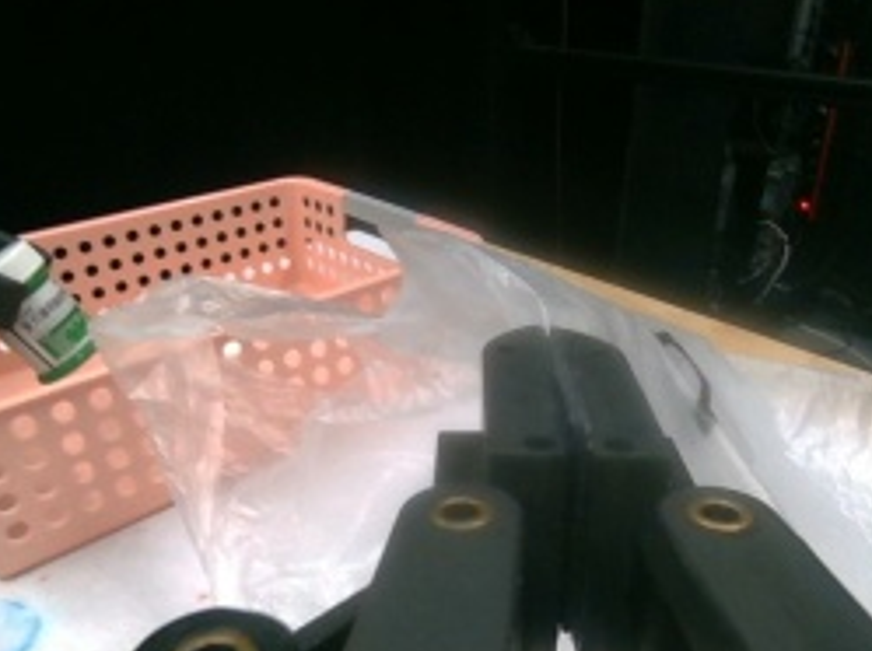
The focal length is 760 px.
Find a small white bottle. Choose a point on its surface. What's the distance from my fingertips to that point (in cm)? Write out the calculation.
Where the fingertips would meet: at (545, 415), depth ≈ 11.2 cm
Small white bottle: at (50, 341), depth ≈ 33.4 cm
Ahead = object depth − fingertip depth = 33.4 − 11.2 = 22.2 cm
Right of the fingertips ≈ -20.0 cm
Down from the fingertips ≈ -1.9 cm
Total distance = √(ahead² + right² + down²) = √(22.2² + (-20.0)² + (-1.9)²) = 29.9 cm
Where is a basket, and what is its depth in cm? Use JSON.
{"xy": [40, 449], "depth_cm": 30.5}
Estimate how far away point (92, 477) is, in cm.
32.6
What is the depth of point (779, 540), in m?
0.069
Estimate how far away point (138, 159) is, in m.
1.080
